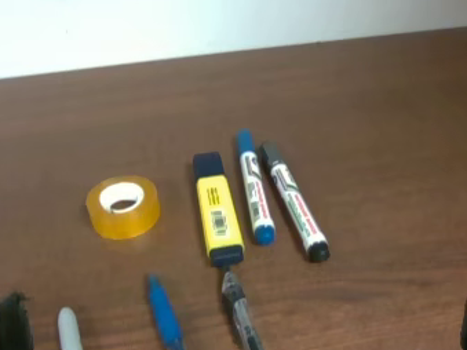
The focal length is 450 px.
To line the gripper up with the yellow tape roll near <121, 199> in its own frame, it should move 103 mm left and 107 mm down.
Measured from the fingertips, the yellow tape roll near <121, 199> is 277 mm away.
